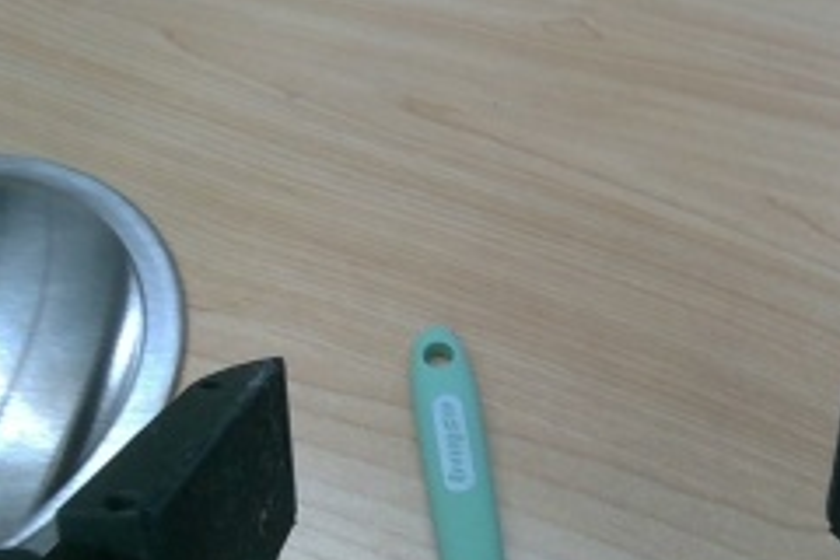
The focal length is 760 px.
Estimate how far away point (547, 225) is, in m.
0.22
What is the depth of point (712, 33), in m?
0.27
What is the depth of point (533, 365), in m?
0.19
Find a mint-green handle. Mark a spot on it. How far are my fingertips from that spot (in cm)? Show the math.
Where the fingertips would meet: at (559, 397), depth ≈ 11.2 cm
Mint-green handle: at (446, 393), depth ≈ 17.8 cm
Ahead = object depth − fingertip depth = 17.8 − 11.2 = 6.6 cm
Right of the fingertips ≈ -2.1 cm
Down from the fingertips ≈ 0.3 cm
Straight-line distance = √(ahead² + right² + down²) = √(6.6² + (-2.1)² + 0.3²) = 6.9 cm
